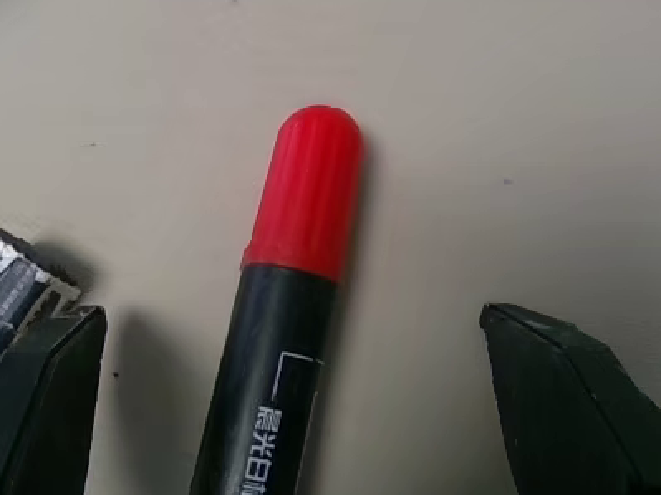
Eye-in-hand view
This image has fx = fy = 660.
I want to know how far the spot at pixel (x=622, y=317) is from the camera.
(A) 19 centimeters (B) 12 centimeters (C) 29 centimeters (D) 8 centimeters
(B)
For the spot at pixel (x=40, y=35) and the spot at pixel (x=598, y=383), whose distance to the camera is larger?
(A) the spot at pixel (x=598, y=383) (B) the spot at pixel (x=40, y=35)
(B)
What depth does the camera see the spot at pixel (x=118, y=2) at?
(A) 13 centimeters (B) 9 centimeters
(A)
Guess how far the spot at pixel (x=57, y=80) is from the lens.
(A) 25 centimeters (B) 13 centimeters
(B)
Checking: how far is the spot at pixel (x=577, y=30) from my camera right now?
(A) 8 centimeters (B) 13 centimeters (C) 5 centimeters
(B)
